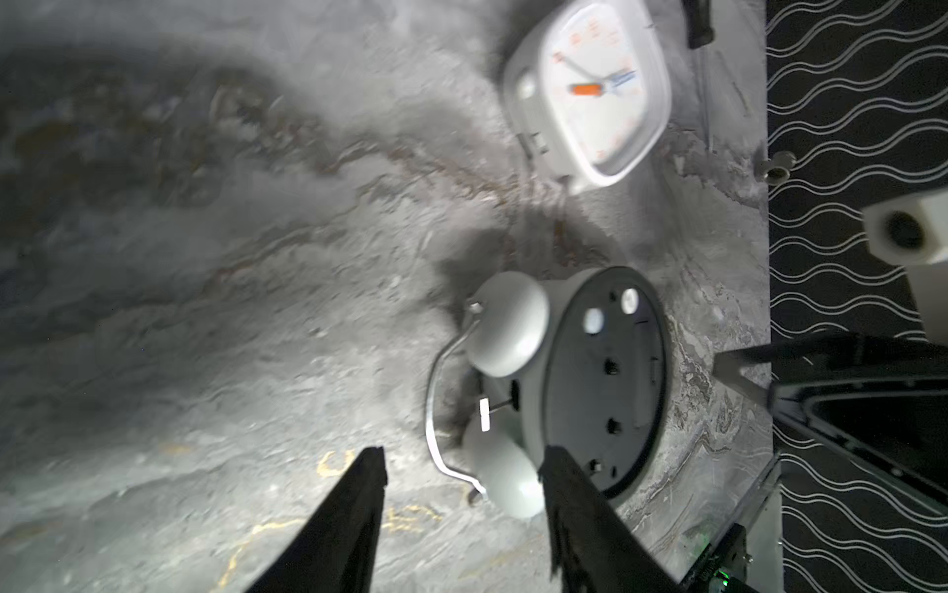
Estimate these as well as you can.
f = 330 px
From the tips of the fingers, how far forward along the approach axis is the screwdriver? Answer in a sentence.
To be level with the screwdriver, the gripper must still advance 13.4 in.

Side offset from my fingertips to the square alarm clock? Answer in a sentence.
Laterally, the square alarm clock lies away from the gripper tips by 2.7 in to the right.

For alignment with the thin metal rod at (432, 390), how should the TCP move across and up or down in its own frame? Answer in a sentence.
To center the thin metal rod at (432, 390) on the tool axis, the gripper moves 0.7 in to the left and 1.4 in down.

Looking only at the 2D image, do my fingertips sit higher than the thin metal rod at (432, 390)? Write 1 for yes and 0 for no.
0.

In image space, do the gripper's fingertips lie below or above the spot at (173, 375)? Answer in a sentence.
In the photo, the gripper's fingertips are below the spot at (173, 375).

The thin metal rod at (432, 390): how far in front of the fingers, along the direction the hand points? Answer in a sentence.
In the gripper's forward direction, the gap from the tips to the thin metal rod at (432, 390) measures 2.6 in.

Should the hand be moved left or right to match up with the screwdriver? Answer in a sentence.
To bring the tool in line with the screwdriver, nudge it right.

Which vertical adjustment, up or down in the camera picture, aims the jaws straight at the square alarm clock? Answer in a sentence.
In the camera picture, the vertical way to aim at the square alarm clock is up.

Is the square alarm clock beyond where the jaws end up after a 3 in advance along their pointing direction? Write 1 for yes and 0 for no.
1

